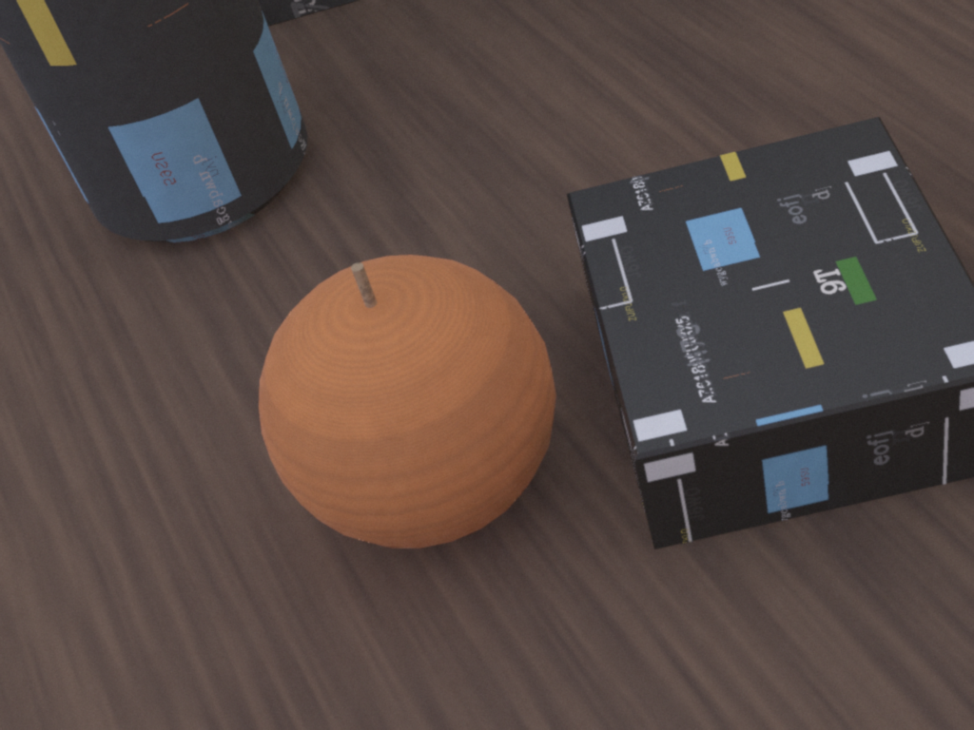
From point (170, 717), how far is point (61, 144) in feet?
0.57

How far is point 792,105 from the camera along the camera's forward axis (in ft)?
1.27

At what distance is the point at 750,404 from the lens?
0.27 m

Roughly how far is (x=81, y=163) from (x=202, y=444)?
0.315 feet

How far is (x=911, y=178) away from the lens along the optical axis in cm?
30.7

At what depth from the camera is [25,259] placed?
1.358ft

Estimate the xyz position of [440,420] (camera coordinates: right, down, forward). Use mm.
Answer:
(-9, 11, 266)

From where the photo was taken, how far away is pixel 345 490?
0.27m

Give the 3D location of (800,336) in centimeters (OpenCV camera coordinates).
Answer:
(6.5, -0.6, 28.2)

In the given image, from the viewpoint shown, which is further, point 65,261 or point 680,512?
point 65,261

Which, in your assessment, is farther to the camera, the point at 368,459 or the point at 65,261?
the point at 65,261

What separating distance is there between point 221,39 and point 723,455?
183mm

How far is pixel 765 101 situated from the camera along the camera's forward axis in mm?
390

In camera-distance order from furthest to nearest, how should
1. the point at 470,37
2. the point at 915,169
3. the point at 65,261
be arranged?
the point at 470,37, the point at 65,261, the point at 915,169

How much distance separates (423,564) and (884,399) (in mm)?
105

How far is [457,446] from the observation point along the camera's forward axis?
268 mm

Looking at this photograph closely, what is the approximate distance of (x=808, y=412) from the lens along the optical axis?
0.27 meters

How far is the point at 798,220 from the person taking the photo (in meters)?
0.31

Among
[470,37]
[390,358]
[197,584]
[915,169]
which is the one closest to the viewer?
[390,358]

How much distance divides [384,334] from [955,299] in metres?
0.12

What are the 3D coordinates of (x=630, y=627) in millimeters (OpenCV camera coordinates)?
(29, 54, 280)

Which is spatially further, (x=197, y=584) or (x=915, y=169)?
(x=915, y=169)

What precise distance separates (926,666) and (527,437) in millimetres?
89
